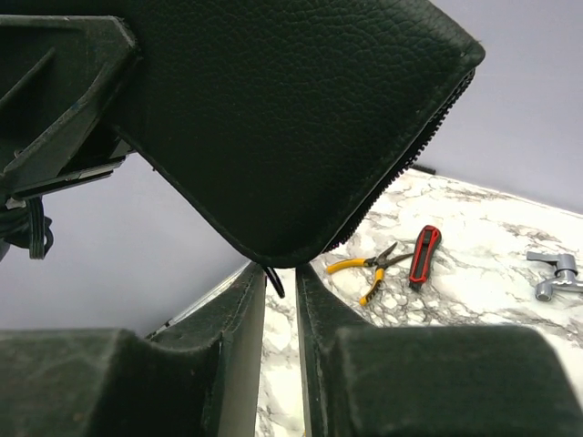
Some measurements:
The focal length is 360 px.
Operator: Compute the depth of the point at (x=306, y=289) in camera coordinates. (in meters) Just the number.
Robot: 0.105
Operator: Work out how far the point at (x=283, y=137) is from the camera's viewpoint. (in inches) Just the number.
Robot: 3.8
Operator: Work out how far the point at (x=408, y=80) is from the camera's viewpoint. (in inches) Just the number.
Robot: 3.1
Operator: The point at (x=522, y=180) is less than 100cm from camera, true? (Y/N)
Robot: Y
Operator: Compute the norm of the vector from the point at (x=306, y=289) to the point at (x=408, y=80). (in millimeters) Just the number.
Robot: 62
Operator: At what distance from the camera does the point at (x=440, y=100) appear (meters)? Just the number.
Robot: 0.077
